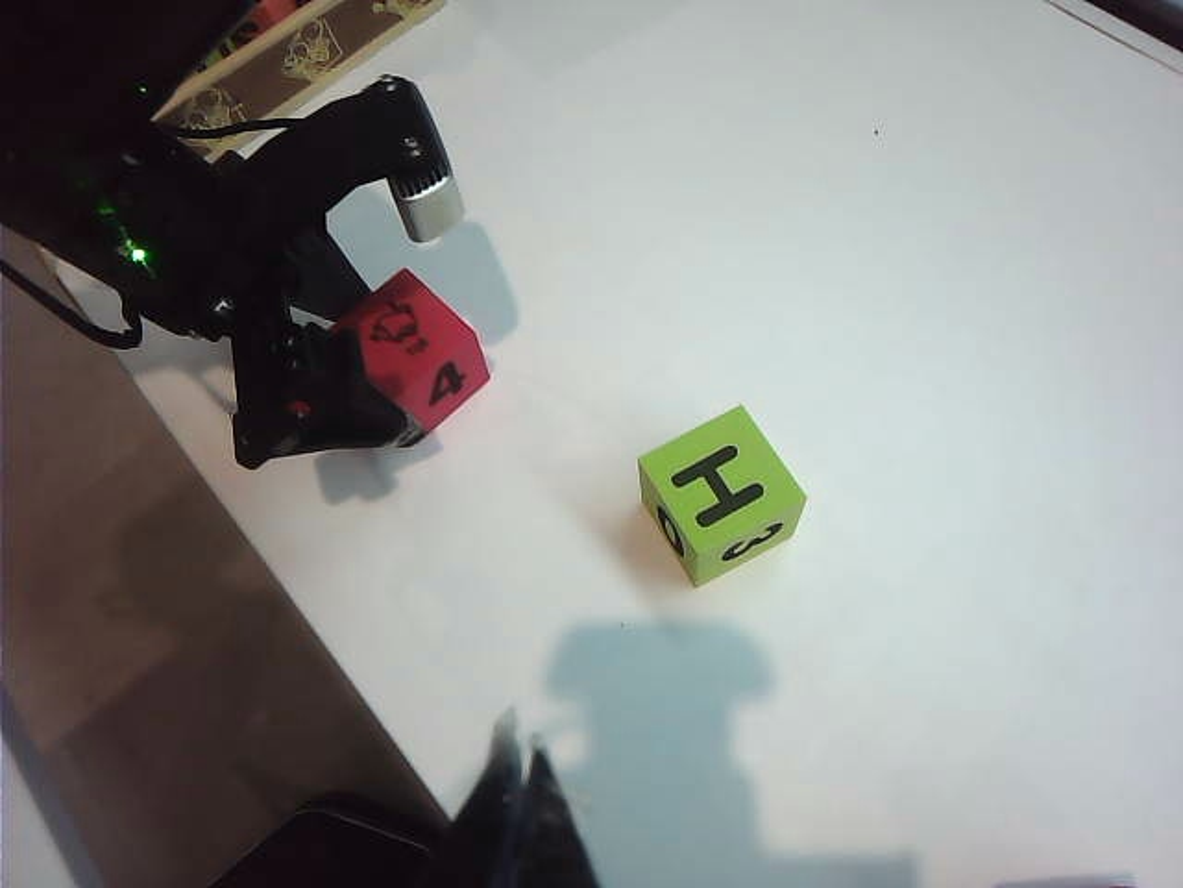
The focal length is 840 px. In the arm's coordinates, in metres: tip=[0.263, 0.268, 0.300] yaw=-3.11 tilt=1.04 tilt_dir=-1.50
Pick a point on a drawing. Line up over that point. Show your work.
Drawing: at (394, 322)
Where the gripper would land: (635, 853)
Gap right in the image ~ -0.109 m
Gap up in the image ~ 0.217 m
Image right, in the arm's axes = (cos(yaw), sin(yaw)) = (cos(-3.11), sin(-3.11)) = (-1.000, -0.032)
Image up, in the arm's axes = (-sin(yaw), cos(yaw)) = (0.032, -1.000)
Move = gap right * image right + gap up * image up = -0.109 * (-1.000, -0.032) + 0.217 * (0.032, -1.000) = (0.116, -0.214) m
New position = tip + move = (0.263, 0.268) + (0.116, -0.214) = (0.379, 0.054) m
Distance to move = sqrt(0.116**2 + (-0.214)**2) = 0.243 m
Lined up before moving (within 0.02 m)? 0.243 >= 0.02, so no
